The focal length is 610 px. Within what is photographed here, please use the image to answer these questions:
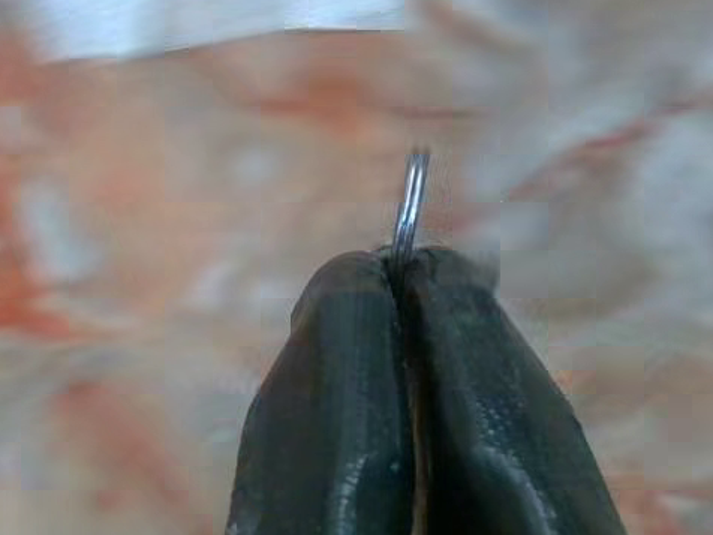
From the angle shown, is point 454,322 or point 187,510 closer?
point 454,322

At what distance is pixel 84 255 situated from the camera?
0.179 metres

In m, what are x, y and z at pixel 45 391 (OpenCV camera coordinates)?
(-0.102, 0.041, 0.197)

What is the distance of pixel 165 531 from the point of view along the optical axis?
0.767ft

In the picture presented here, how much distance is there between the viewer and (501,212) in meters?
0.198

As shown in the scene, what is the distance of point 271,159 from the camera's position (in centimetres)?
17.6

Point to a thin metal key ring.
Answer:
(408, 200)

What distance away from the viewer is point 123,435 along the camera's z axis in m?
0.211

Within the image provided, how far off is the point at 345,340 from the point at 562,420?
0.024 m

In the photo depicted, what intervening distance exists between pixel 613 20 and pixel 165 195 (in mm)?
139

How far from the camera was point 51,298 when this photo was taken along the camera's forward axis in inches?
7.21

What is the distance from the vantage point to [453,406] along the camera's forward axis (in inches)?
2.43

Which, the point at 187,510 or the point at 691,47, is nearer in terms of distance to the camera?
the point at 691,47

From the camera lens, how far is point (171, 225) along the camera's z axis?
0.591 ft

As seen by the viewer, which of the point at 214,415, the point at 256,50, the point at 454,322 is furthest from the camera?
the point at 214,415

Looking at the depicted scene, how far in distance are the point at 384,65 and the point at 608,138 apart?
0.078m

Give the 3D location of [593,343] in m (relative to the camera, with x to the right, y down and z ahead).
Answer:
(0.091, 0.030, 0.233)

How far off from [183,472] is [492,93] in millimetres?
170
